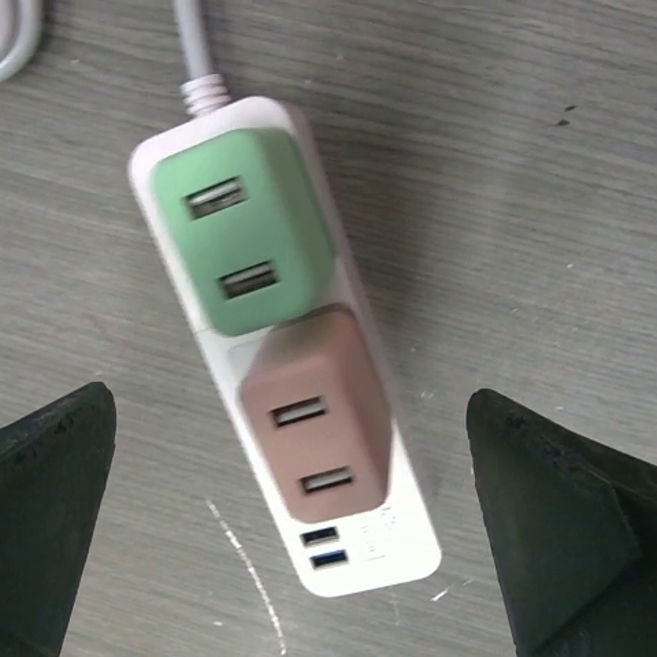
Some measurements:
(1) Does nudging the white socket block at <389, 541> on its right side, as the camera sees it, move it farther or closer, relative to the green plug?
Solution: Closer
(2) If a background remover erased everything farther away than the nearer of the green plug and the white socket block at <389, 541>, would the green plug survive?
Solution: Yes
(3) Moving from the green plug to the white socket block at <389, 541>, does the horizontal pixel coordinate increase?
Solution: Yes
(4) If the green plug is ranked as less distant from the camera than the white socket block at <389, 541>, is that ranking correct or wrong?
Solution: Correct
